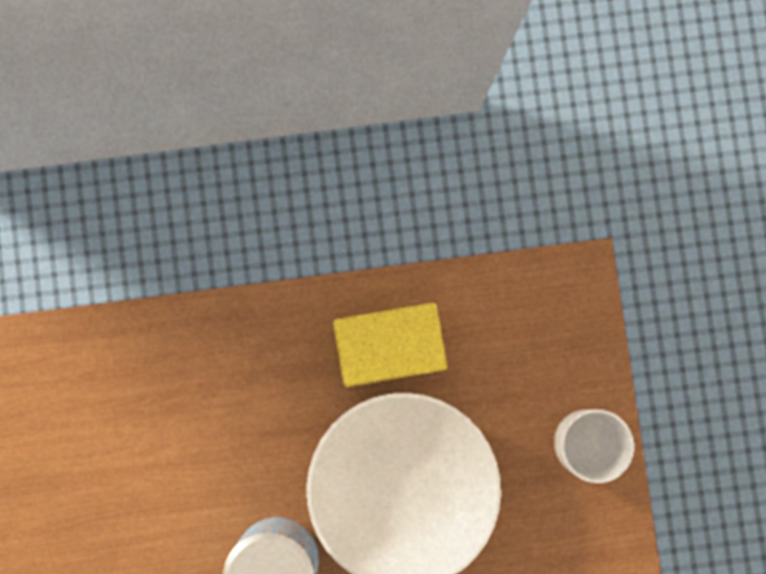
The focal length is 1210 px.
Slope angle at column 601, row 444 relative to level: 0 deg
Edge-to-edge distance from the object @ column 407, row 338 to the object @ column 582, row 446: 11.5cm
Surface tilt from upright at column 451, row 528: 55 deg
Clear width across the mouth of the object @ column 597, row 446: 5.8cm
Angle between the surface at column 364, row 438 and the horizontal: 33 deg
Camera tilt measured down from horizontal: 86 deg
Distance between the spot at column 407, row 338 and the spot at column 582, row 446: 18.7cm
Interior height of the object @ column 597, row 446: 4.1cm
